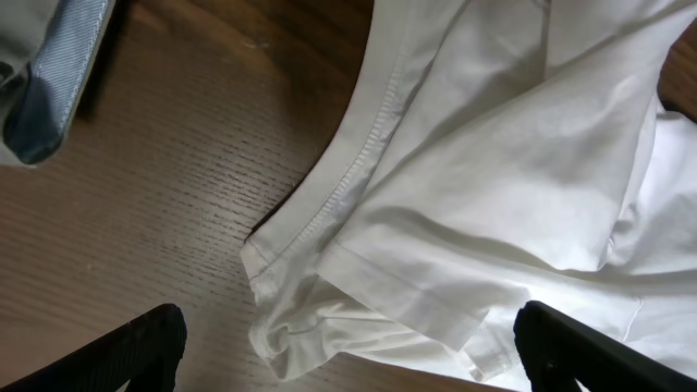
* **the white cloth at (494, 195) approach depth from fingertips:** 0.095 meters
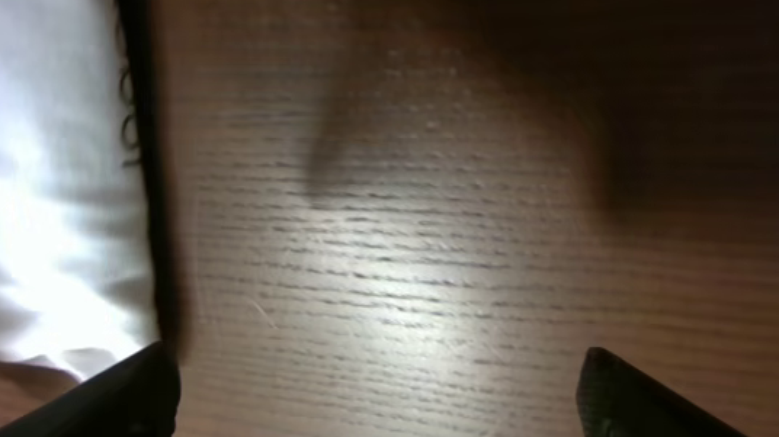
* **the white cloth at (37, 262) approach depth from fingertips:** 0.057 meters
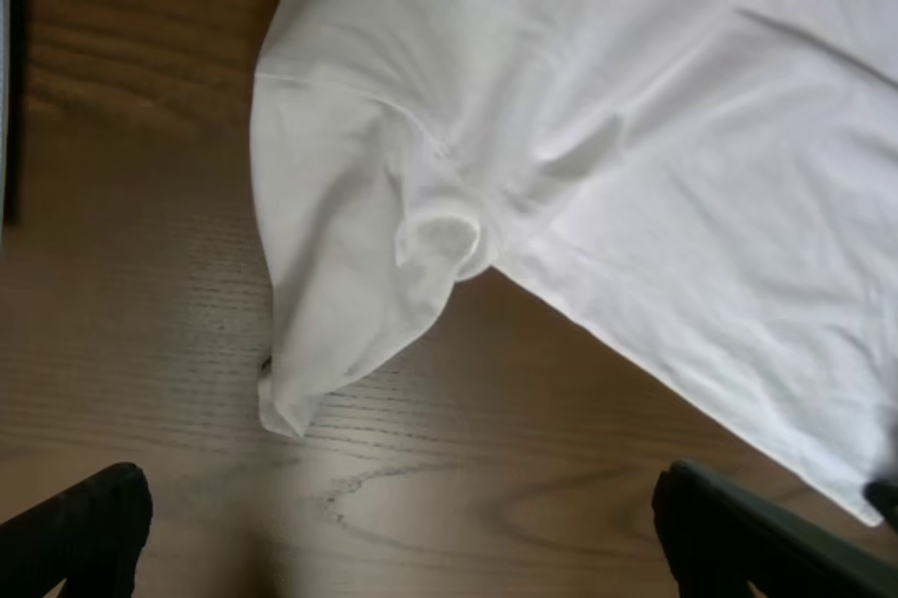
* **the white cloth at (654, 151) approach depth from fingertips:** 0.225 meters
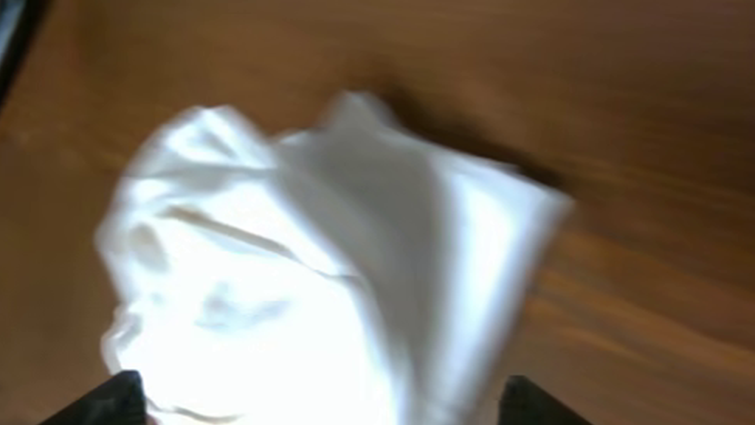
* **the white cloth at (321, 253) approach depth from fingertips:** 0.117 meters
